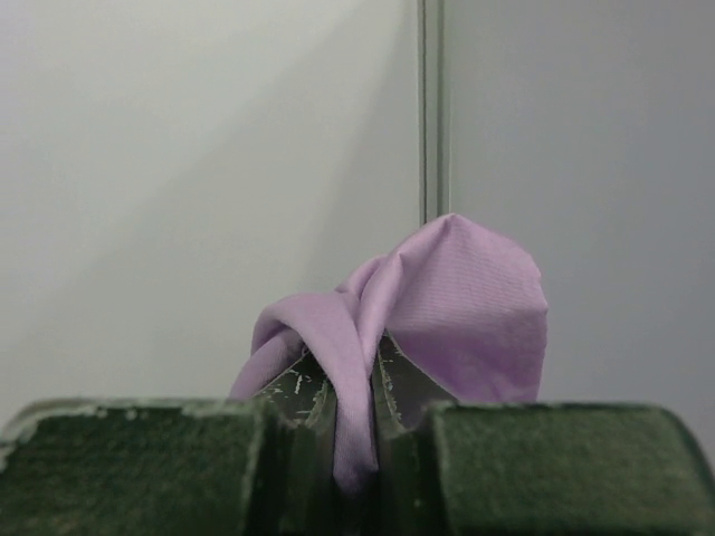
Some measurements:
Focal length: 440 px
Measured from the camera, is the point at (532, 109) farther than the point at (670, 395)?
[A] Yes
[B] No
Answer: [A]
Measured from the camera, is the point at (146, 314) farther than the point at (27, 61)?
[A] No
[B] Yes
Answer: [B]
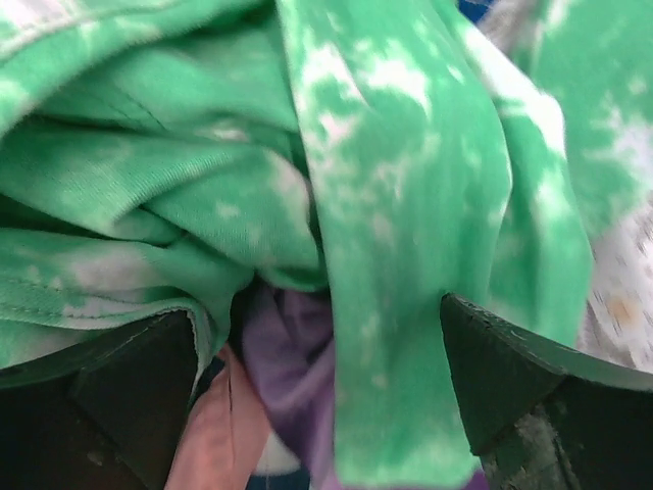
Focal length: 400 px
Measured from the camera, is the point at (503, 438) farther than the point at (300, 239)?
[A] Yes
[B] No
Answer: [B]
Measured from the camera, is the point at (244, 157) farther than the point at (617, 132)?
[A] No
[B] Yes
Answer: [A]
